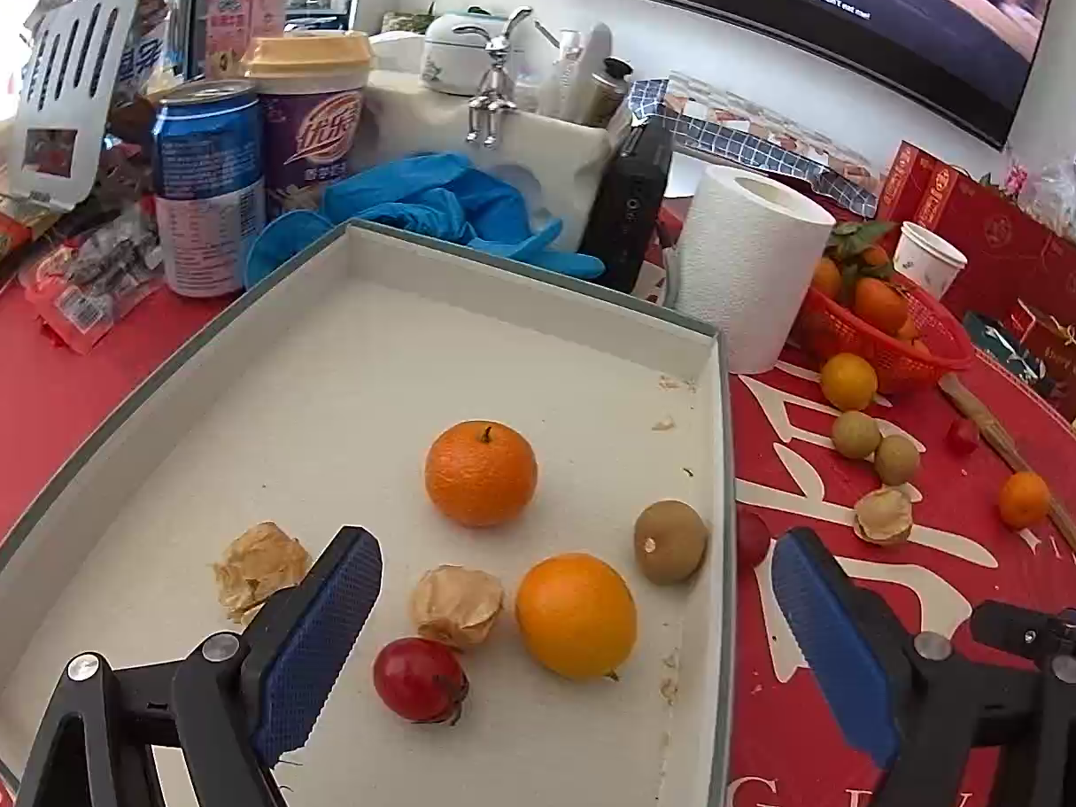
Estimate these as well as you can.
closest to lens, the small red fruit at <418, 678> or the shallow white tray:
The small red fruit
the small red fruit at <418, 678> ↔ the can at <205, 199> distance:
235 millimeters
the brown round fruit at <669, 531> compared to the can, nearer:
The brown round fruit
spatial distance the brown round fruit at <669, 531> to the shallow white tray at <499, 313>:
156 millimeters
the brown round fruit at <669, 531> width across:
25 millimeters
